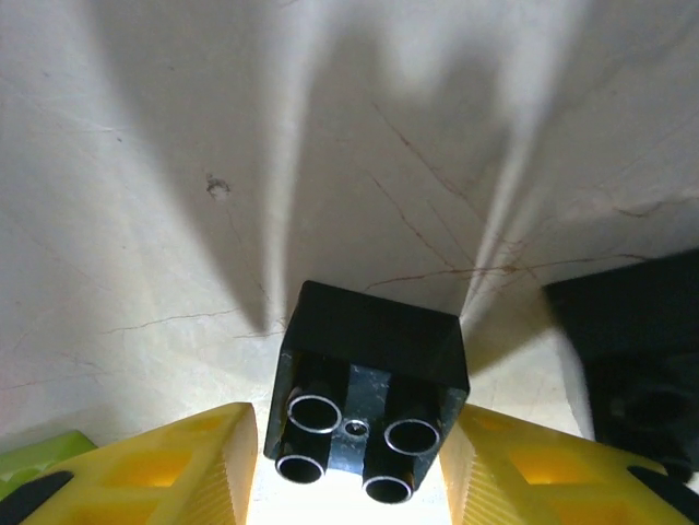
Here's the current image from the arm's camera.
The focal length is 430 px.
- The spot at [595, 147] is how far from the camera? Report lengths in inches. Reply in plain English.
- 2.6 inches or so.
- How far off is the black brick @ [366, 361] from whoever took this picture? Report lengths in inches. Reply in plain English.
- Its depth is about 2.8 inches.
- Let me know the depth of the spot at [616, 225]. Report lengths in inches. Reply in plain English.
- Roughly 2.8 inches from the viewpoint.
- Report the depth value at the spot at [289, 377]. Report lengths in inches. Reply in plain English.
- 2.9 inches.
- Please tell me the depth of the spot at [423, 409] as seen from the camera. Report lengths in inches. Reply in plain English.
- It's 2.7 inches away.
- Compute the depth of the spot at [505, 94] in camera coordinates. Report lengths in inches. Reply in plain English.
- It's 2.5 inches away.
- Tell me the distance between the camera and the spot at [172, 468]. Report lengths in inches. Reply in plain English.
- The spot at [172, 468] sits about 2.8 inches away.
